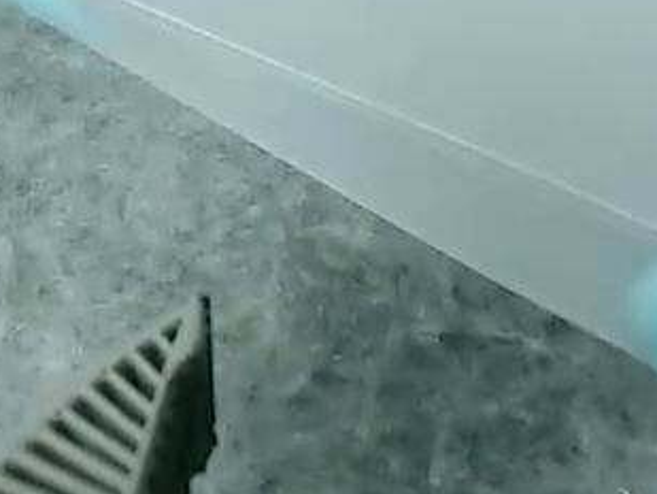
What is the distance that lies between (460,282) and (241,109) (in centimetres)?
6.2

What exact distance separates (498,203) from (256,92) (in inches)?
2.37

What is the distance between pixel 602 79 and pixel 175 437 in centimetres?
13.5

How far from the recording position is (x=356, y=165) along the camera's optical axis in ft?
0.681

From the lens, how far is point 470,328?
0.639ft

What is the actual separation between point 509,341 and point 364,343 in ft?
0.095

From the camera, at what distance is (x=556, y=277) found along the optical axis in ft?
0.640

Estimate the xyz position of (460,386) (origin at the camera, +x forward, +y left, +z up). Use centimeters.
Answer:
(19.2, -2.6, -2.7)

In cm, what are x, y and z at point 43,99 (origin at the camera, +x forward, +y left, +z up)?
(21.8, 6.5, 3.4)

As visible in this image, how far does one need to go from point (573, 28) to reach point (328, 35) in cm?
5.4

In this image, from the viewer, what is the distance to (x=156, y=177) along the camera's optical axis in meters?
0.210

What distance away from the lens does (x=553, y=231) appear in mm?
196

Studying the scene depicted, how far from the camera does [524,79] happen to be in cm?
20.5

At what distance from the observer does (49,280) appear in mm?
204

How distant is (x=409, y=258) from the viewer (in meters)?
0.200

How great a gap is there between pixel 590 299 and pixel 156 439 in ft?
0.384

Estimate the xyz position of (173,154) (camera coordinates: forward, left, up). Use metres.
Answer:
(0.212, 0.035, 0.021)

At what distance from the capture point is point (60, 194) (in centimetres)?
21.0
